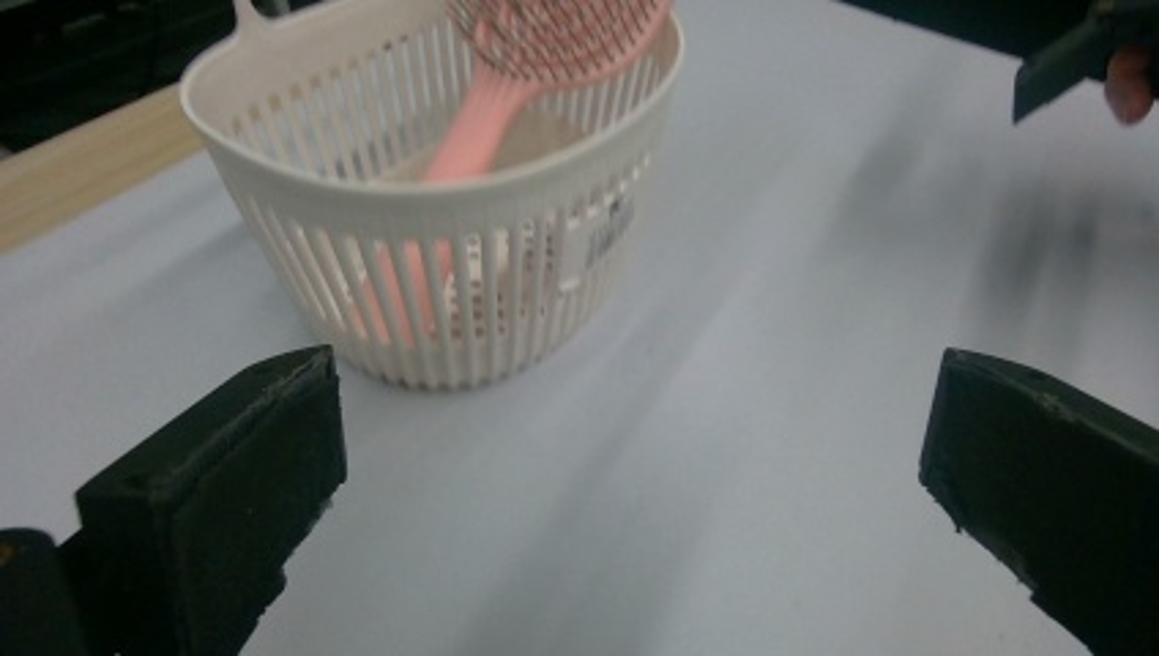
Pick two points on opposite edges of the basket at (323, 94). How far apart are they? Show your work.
Physical size ≈ 13.0 cm
Opposite edges: (221, 179), (638, 208)
Size in the image = sqrt((638 - 221)^2 + (208 - 179)^2) = 418 px
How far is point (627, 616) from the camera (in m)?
0.187
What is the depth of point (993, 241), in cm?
30.9
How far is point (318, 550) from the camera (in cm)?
19.1
